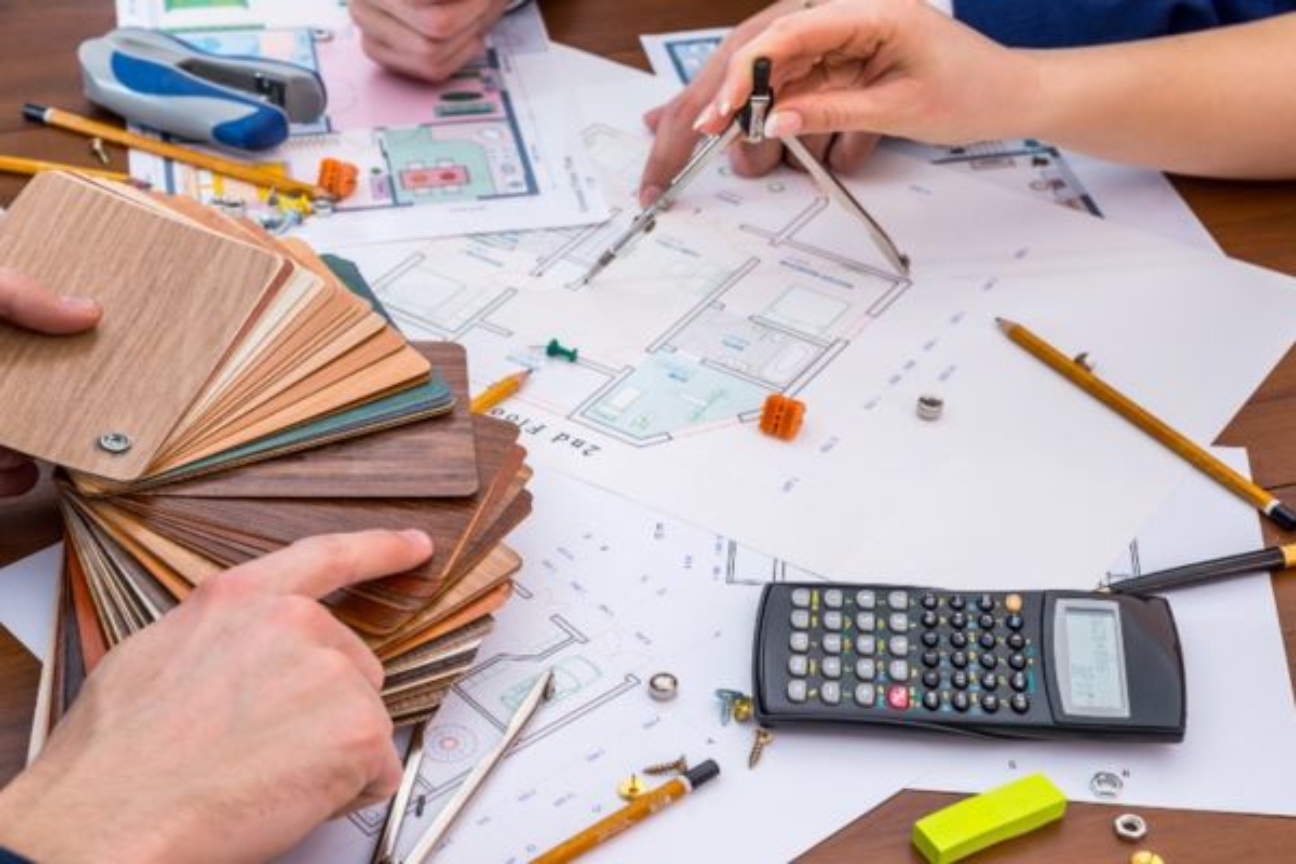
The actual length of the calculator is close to 156 mm.
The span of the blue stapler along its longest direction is 115 mm.
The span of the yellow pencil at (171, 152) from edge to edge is 6 mm.
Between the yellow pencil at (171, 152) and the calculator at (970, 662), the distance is 459 mm.
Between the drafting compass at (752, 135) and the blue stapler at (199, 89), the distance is 266 mm.
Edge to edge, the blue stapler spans 41 mm.
